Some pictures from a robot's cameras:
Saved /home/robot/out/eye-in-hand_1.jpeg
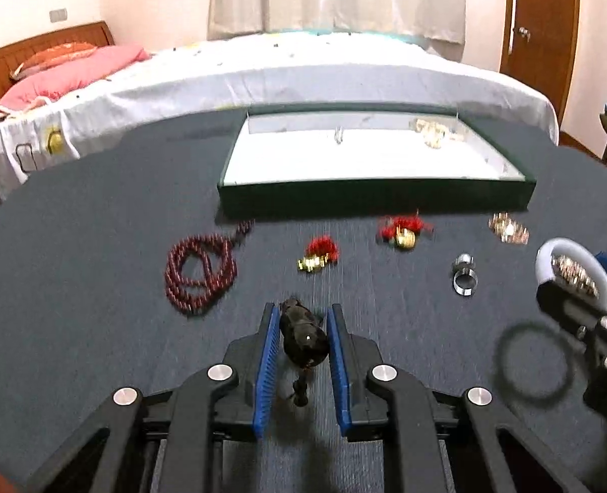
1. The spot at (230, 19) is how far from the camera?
That's 1539 mm.
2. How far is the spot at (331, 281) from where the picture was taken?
Maybe 219 mm.
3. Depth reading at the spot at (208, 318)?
About 197 mm from the camera.
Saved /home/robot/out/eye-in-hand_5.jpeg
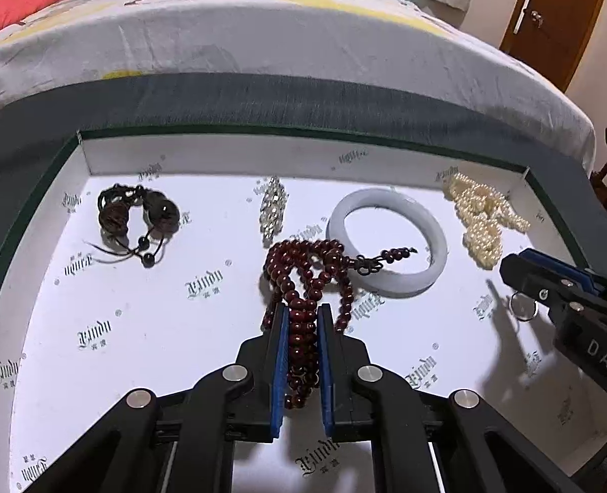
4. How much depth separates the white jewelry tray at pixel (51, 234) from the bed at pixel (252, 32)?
Something like 175 mm.
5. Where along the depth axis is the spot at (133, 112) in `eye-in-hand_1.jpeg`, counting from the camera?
It's roughly 623 mm from the lens.
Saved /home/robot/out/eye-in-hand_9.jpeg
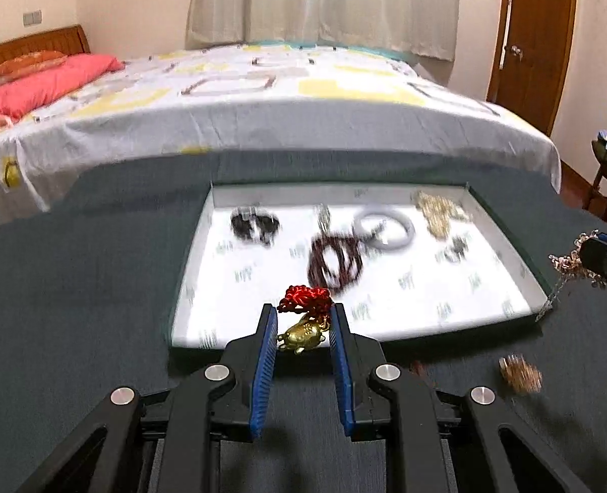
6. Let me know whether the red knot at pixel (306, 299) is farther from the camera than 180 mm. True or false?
false
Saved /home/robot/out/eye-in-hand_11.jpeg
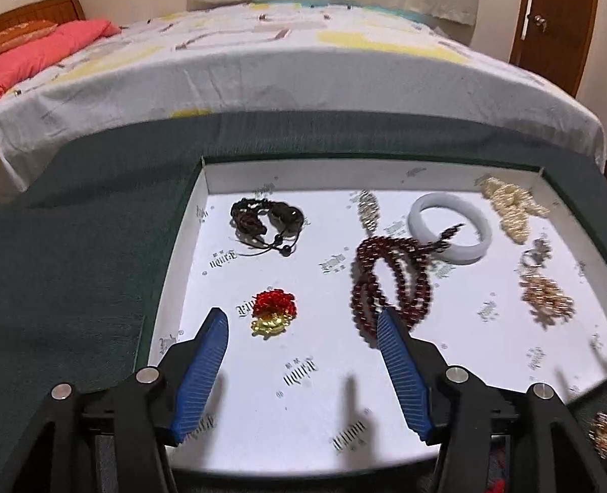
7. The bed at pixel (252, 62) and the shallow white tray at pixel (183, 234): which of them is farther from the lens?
Looks like the bed.
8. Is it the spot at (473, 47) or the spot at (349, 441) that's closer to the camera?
The spot at (349, 441) is nearer.
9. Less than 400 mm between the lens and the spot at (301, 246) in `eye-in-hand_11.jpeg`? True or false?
true
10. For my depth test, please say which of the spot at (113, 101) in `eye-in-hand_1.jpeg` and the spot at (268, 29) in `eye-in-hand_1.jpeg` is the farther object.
The spot at (268, 29) in `eye-in-hand_1.jpeg`, I'd say.
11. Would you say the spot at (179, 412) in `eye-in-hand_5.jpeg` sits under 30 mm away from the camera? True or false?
false
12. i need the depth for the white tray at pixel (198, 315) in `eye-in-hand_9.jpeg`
That's 240 mm.
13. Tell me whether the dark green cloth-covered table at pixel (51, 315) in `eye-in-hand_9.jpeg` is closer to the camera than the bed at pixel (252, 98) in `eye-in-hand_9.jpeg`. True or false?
true
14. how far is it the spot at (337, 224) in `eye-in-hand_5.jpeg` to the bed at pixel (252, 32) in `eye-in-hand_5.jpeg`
Looks like 292 mm.
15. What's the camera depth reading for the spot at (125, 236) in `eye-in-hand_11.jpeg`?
Estimated at 214 mm.
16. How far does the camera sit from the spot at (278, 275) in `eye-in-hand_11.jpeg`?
Its depth is about 193 mm.
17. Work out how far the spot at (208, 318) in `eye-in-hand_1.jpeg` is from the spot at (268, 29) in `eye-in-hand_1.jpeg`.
About 1975 mm apart.
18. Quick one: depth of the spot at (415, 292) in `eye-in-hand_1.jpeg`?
It's roughly 208 mm from the lens.
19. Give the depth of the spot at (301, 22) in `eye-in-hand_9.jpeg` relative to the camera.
Estimated at 1442 mm.
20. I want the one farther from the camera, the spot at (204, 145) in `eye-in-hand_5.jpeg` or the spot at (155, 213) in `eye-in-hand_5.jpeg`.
The spot at (204, 145) in `eye-in-hand_5.jpeg` sits farther back.
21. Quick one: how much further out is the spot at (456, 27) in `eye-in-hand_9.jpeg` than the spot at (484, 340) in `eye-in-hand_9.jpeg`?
Depth difference is 1218 mm.
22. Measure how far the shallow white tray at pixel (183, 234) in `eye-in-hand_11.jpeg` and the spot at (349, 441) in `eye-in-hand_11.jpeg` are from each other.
The distance is about 154 mm.
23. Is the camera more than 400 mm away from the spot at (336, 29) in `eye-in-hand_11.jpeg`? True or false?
true
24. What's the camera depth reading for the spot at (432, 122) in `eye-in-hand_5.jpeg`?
I'd estimate 304 mm.
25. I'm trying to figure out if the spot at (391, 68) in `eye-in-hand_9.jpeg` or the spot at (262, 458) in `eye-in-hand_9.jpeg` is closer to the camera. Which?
The spot at (262, 458) in `eye-in-hand_9.jpeg` is nearer.
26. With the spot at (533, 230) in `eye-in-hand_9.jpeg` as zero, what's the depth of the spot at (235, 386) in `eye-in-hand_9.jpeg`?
Estimated -288 mm.
